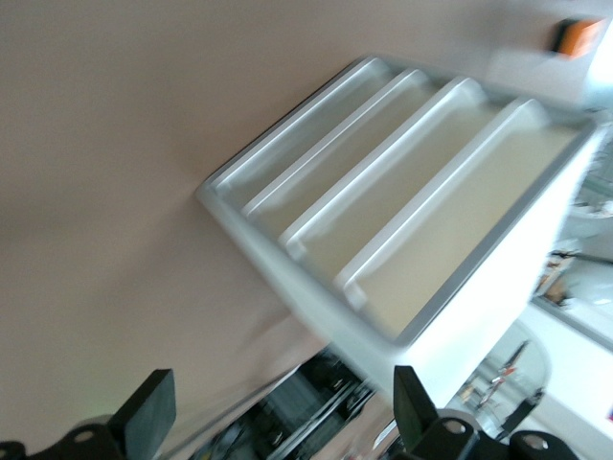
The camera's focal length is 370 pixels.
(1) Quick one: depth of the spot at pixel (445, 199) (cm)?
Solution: 32.1cm
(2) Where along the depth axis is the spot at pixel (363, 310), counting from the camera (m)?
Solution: 0.279m
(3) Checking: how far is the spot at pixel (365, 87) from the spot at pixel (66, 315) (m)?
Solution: 0.422m
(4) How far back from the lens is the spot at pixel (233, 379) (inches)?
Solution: 26.0in
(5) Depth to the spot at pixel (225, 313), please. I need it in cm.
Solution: 55.5cm
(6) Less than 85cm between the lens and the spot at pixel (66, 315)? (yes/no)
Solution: Yes
